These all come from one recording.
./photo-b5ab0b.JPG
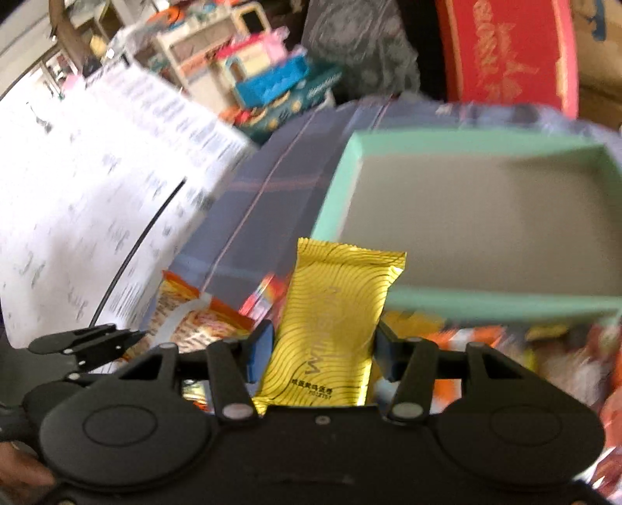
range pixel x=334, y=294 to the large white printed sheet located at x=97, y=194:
54 cm
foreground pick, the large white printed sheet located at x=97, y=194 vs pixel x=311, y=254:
pixel x=311, y=254
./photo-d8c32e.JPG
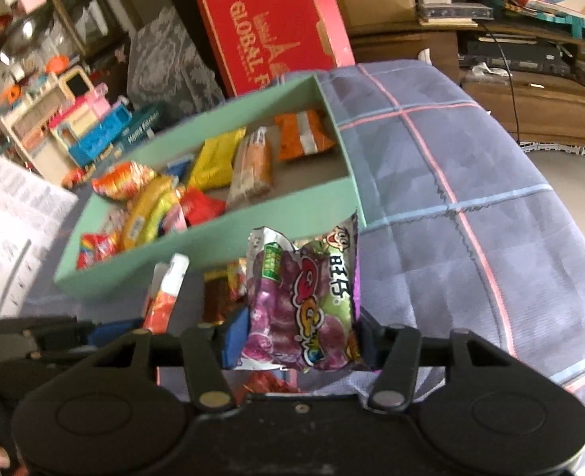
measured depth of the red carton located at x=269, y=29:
60 cm
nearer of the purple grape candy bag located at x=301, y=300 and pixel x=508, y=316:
the purple grape candy bag located at x=301, y=300
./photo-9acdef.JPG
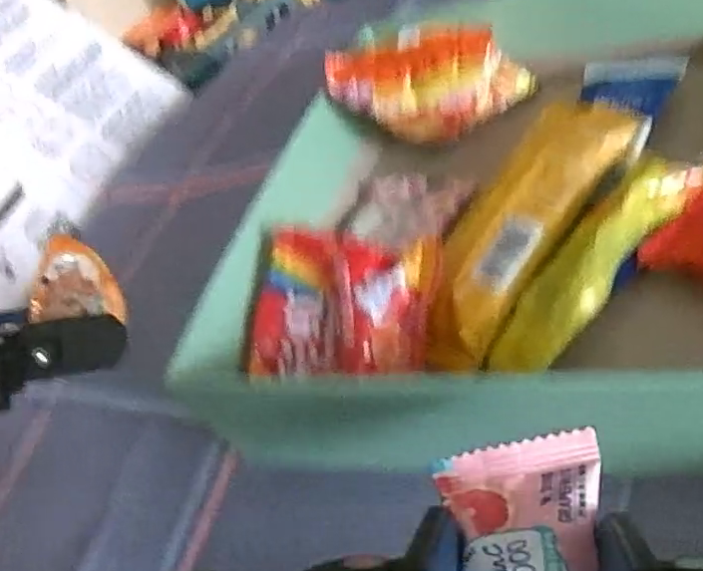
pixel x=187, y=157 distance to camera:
54 cm
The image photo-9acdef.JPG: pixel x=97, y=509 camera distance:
34 cm
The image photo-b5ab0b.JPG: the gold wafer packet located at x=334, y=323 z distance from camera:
13 cm
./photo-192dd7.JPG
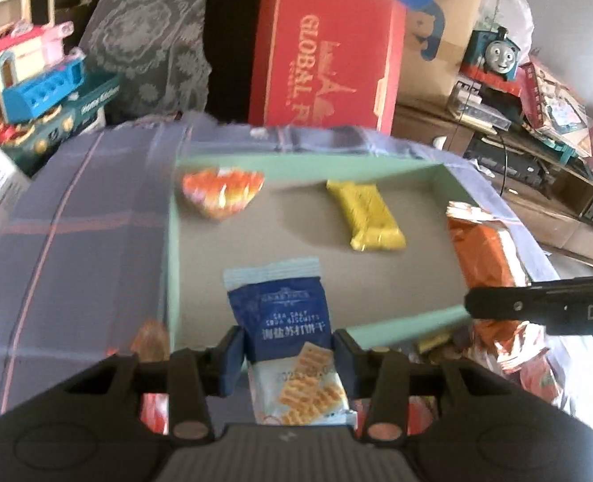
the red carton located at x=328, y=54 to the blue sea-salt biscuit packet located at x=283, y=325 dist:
70 cm
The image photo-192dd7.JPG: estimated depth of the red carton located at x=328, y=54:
67 cm
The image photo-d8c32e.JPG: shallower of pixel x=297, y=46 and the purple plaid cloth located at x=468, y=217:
the purple plaid cloth located at x=468, y=217
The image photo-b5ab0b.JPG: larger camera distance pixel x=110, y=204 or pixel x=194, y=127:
pixel x=194, y=127
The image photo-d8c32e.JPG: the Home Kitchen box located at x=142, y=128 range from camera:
98 cm
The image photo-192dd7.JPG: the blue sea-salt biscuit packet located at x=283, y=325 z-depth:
15 cm
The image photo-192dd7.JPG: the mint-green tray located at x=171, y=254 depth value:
28 cm
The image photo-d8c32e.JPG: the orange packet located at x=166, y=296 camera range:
20 cm
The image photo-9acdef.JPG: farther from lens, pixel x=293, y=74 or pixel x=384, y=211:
pixel x=293, y=74
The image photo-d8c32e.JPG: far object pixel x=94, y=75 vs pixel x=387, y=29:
pixel x=94, y=75
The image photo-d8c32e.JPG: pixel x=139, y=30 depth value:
102 cm
